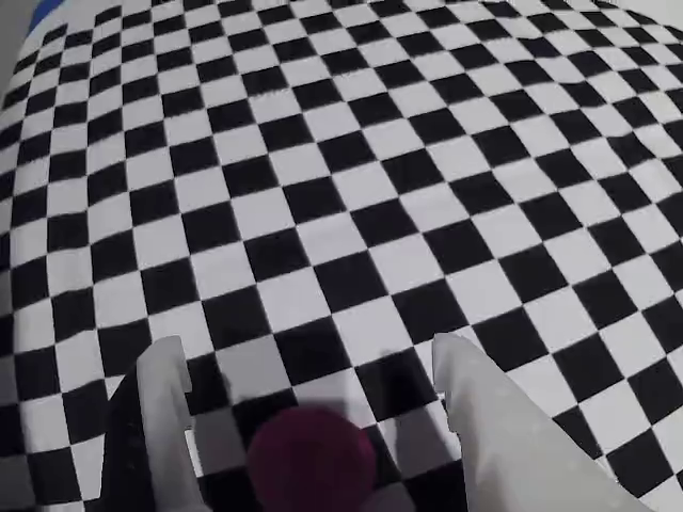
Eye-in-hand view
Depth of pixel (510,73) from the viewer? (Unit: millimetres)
274 millimetres
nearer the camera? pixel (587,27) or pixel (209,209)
Pixel (209,209)
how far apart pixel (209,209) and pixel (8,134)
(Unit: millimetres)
151 millimetres
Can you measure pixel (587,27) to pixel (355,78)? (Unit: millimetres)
150 millimetres
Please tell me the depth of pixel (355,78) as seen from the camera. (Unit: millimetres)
269 millimetres
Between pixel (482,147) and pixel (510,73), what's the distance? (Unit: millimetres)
60 millimetres
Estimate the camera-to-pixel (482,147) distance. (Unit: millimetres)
242 millimetres
